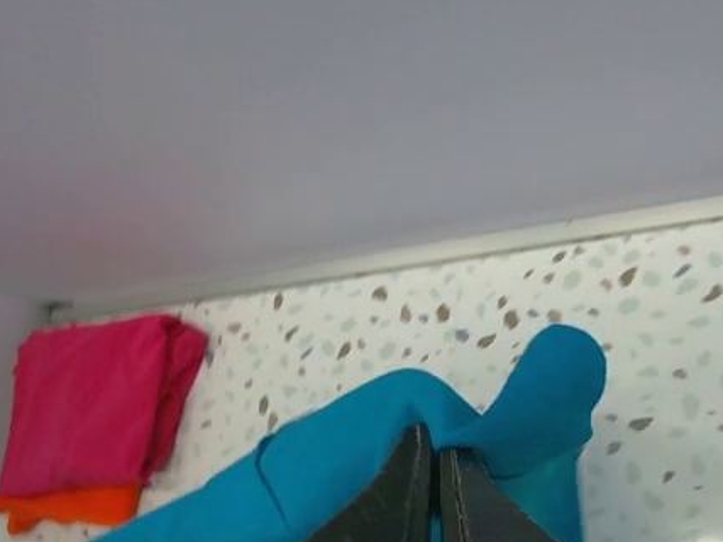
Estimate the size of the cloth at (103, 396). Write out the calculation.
Real span ≈ 22.0 cm
Endpoints: (81, 519), (117, 322)
Span in the image = √((117 - 81)² + (519 - 322)²) = 200 px
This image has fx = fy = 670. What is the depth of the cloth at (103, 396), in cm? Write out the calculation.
Depth = focal length × real span / span in the image = 670 × 22.0 / 200 = 73.7 cm
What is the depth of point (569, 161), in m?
0.56
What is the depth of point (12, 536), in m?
0.78
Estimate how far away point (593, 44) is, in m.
0.44
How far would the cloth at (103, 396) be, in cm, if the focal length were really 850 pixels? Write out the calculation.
Depth = focal length × real span / span in the image = 850 × 22.0 / 200 = 93.5 cm
